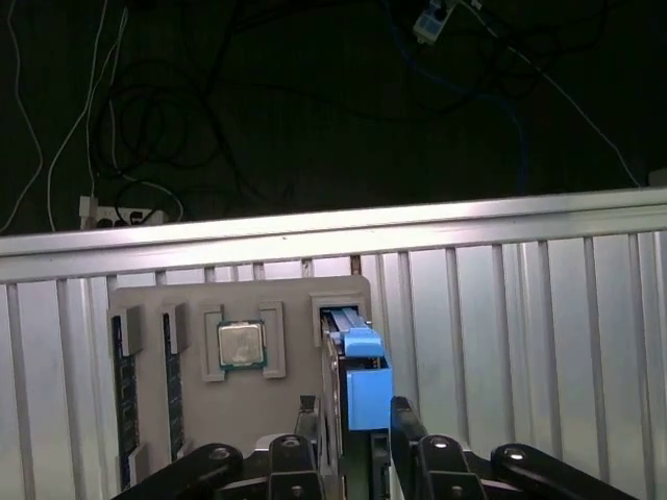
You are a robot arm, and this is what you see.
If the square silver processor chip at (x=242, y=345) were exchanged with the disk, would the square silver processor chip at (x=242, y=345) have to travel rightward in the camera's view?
Yes.

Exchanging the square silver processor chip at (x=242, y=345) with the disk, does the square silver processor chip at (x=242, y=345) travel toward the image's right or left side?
Right.

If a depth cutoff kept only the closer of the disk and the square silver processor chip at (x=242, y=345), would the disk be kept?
Yes.

